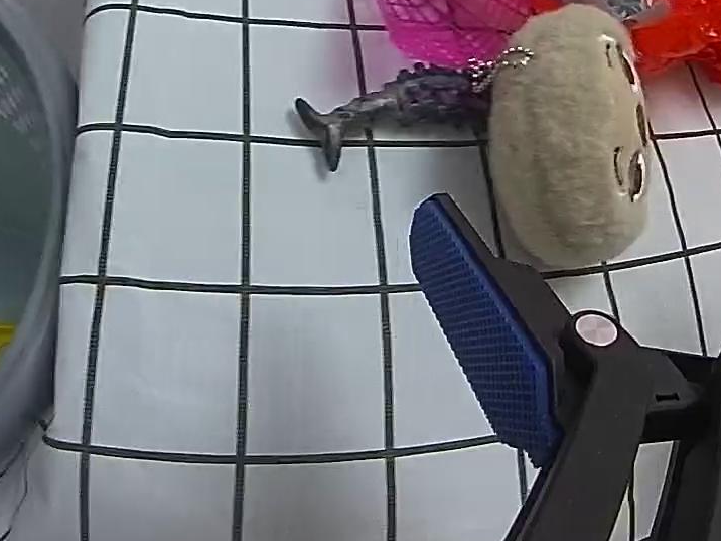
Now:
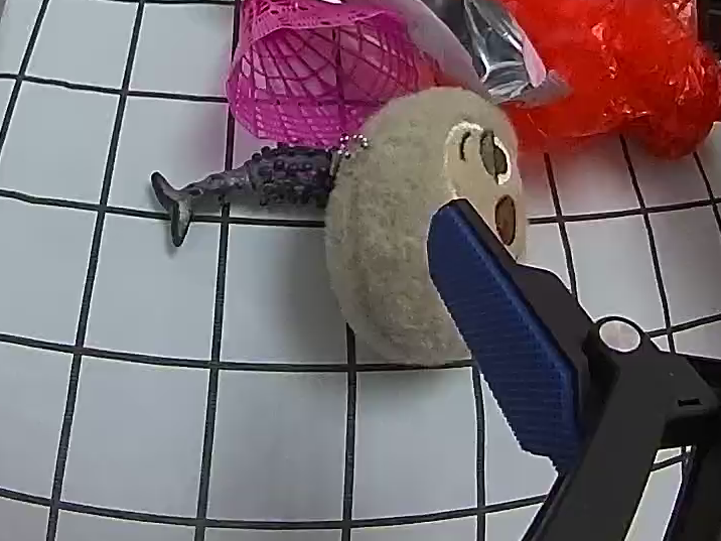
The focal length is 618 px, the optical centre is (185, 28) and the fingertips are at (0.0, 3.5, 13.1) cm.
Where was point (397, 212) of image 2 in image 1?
[573, 113]
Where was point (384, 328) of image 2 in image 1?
[560, 228]
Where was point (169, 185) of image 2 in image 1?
[315, 110]
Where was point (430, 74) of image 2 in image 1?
out of view
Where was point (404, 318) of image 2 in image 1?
[583, 214]
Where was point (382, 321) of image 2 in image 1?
[560, 220]
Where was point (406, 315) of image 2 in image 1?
[585, 211]
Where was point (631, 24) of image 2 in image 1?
out of view
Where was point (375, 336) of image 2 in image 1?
[546, 240]
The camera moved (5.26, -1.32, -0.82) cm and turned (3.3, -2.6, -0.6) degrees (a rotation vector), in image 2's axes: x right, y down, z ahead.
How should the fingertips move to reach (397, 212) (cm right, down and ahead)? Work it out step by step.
Match in image 1: (573, 113)
Lens distortion: too large to triangulate
Depth ≈ 13.3 cm
Right of the camera ≈ 4.9 cm
Down from the camera ≈ 4.3 cm
Offset = (right, down, depth) - fingertips = (4.9, 4.3, 13.3) - (0.0, 3.5, 13.1) = (4.9, 0.8, 0.2) cm
Between the fingers? maybe
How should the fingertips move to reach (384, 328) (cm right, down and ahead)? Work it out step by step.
Match in image 1: (560, 228)
Lens distortion: too large to triangulate
Depth ≈ 13.1 cm
Right of the camera ≈ 4.8 cm
Down from the camera ≈ 7.2 cm
Offset = (right, down, depth) - fingertips = (4.8, 7.2, 13.1) - (0.0, 3.5, 13.1) = (4.8, 3.7, 0.0) cm
Between the fingers? no
